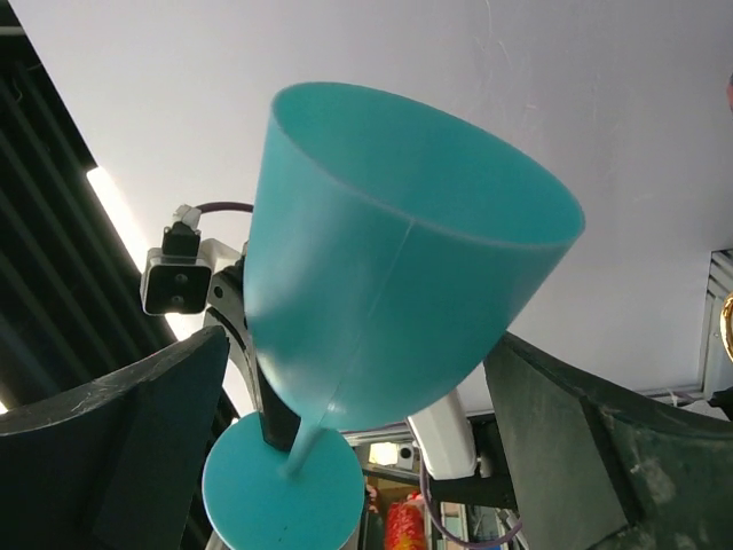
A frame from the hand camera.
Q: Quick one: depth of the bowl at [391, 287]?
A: 94 millimeters
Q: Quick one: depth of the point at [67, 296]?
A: 2296 millimeters
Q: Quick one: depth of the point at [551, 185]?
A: 133 millimeters
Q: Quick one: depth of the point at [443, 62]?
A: 605 millimeters
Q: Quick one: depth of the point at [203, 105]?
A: 651 millimeters
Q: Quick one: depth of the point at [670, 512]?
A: 62 millimeters
